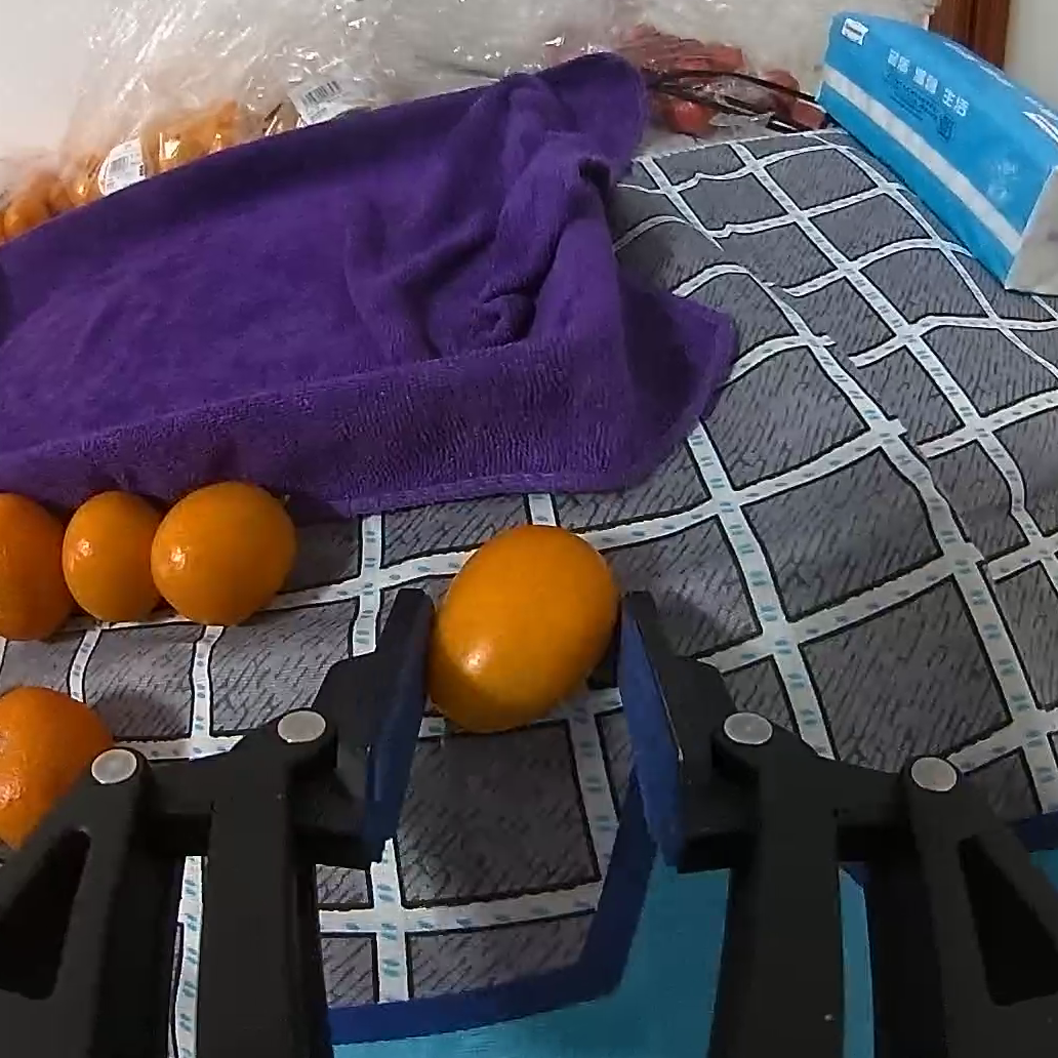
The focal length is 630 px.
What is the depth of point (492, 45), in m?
0.29
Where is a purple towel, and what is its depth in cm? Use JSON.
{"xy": [390, 308], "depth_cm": 19.1}
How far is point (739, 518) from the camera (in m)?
0.14
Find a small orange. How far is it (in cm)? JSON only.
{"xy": [225, 548], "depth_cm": 12.7}
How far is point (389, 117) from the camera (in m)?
0.27
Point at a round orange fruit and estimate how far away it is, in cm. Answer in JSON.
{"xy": [526, 618], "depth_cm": 10.2}
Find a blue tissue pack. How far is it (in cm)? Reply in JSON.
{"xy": [1022, 188], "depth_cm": 15.0}
